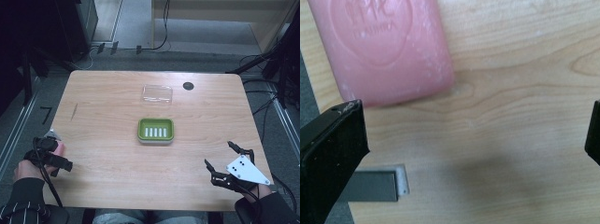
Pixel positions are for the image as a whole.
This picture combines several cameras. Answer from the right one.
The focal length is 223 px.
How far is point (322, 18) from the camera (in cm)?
9.0
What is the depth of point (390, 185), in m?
0.14
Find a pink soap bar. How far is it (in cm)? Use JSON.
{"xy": [378, 38], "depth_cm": 9.1}
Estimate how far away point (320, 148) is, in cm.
6.2
